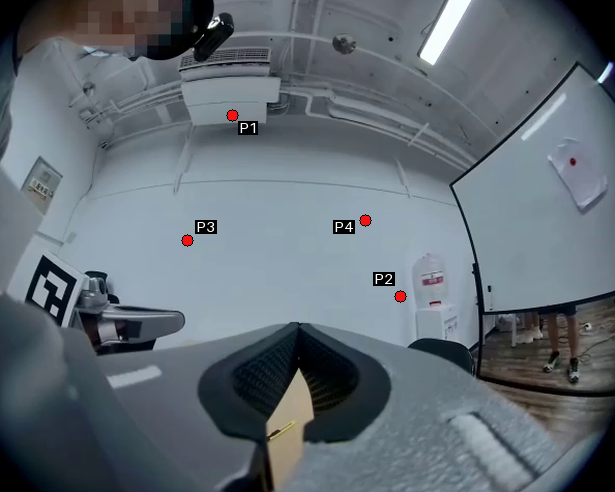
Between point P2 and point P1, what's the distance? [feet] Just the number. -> 7.6
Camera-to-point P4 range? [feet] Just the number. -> 4.5
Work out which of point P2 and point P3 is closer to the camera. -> point P3
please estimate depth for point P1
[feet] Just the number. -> 3.9
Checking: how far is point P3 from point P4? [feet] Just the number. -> 5.0
